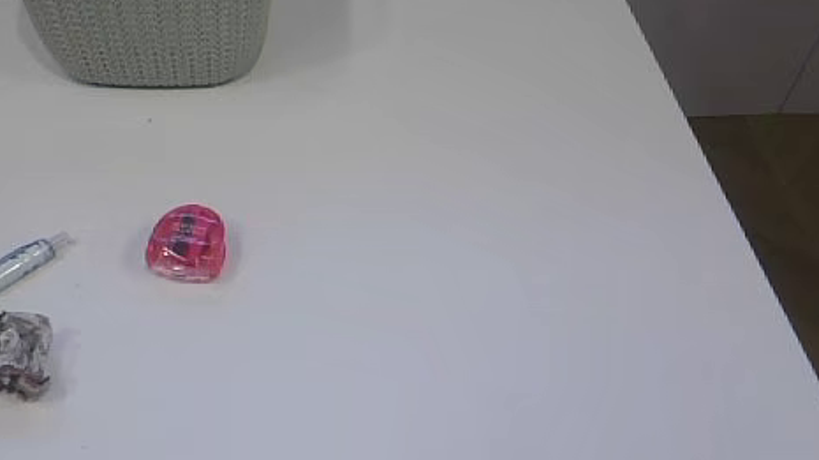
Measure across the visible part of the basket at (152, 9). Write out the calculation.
Real size ≈ 13.5 cm
Edge pixels: (27, 9), (268, 9)
Apparent size = 268 - 27 = 241 px
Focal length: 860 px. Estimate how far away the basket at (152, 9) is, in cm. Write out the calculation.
Depth = focal length * real size / apparent size = 860 * 13.5 / 241 = 48.2 cm
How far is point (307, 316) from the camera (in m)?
0.419
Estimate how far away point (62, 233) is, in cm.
45.1
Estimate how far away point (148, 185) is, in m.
0.475
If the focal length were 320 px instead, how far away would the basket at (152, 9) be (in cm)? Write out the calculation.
Depth = focal length * real size / apparent size = 320 * 13.5 / 241 = 17.9 cm
